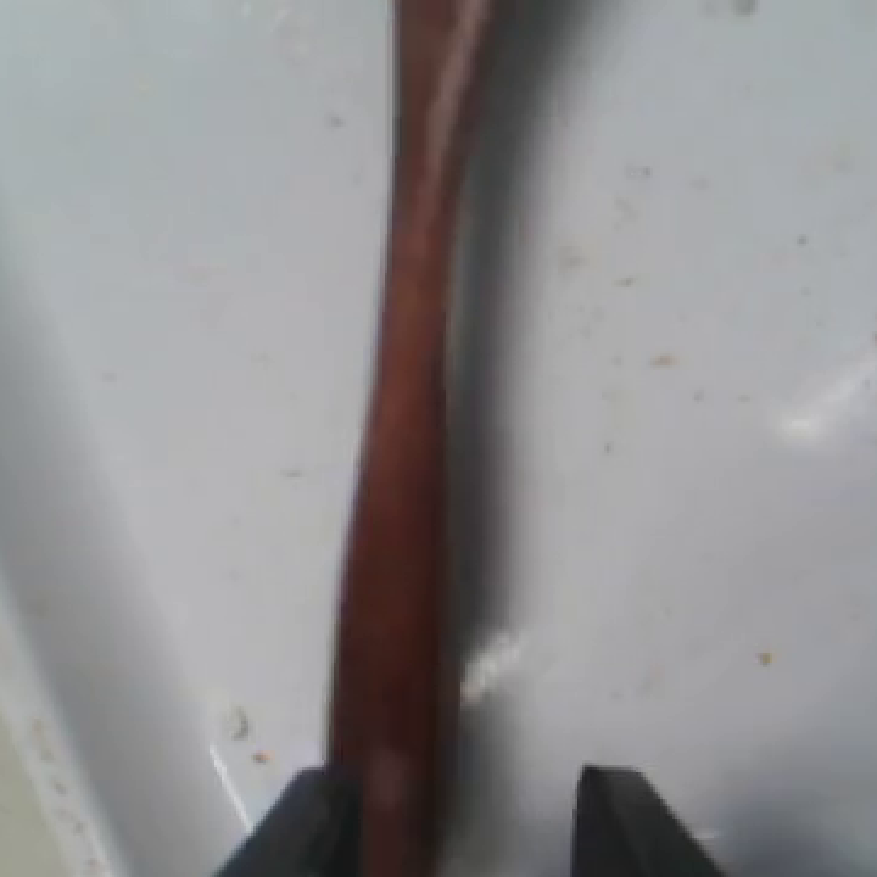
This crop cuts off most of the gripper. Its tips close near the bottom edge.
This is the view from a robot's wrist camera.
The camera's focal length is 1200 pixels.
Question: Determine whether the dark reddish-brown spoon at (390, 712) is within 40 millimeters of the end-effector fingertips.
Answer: yep

